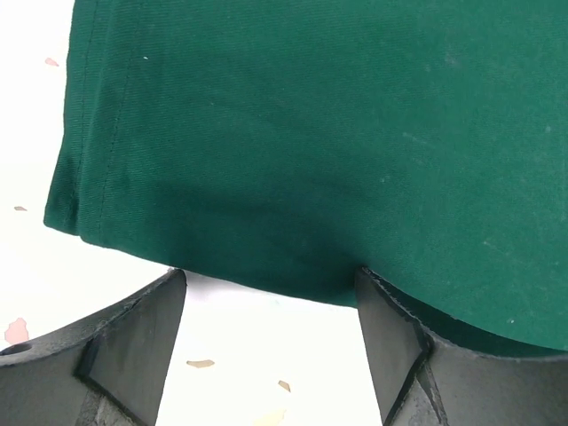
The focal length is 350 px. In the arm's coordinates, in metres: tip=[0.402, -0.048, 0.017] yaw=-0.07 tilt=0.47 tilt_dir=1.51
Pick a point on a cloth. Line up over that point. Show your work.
Cloth: pixel (275, 145)
Spot straight below the gripper: (270, 271)
Offset right in the picture ≈ 0.002 m
Offset up in the picture ≈ 0.053 m
Picture right, in the arm's axes = (cos(yaw), sin(yaw)) = (cos(-0.07), sin(-0.07)) = (0.998, -0.070)
Picture up, in the arm's axes = (-sin(yaw), cos(yaw)) = (0.070, 0.998)
Move = offset right * picture right + offset up * picture up = 0.002 * (0.998, -0.070) + 0.053 * (0.070, 0.998) = (0.006, 0.053) m
Goal = tip + move = (0.402, -0.048) + (0.006, 0.053) = (0.408, 0.005) m
Distance to move = sqrt(0.006^2 + 0.053^2) = 0.053 m
Lined up already (within 0.02 m)? 0.053 >= 0.02, so no
